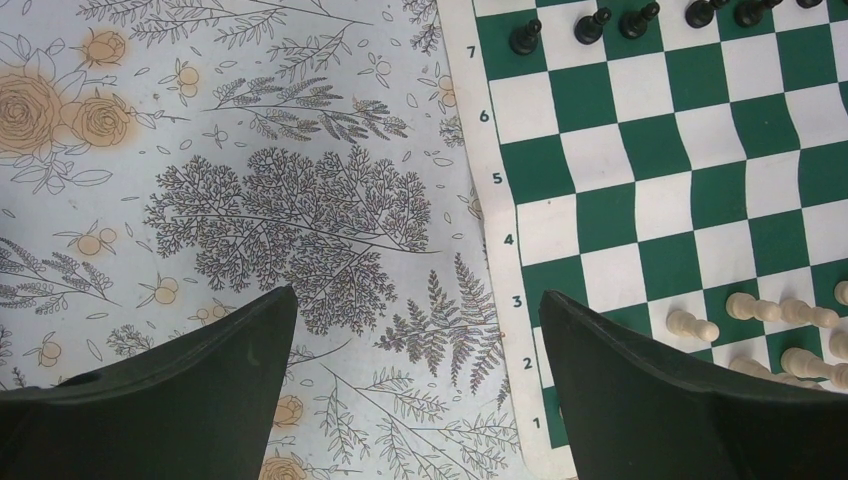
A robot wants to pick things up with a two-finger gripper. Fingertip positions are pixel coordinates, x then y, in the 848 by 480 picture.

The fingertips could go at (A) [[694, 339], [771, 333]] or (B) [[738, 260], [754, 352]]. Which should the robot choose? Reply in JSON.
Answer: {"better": "B", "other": "slips"}

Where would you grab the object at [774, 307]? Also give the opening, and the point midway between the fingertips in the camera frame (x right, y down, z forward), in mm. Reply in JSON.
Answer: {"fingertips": [[705, 309], [782, 304]], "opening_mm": 51, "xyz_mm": [193, 38, 258]}

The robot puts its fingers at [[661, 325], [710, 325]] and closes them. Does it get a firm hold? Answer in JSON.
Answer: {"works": true}

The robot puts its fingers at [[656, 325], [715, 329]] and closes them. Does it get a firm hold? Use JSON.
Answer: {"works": true}

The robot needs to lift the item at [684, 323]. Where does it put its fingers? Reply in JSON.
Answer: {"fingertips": [[664, 341], [708, 306]]}

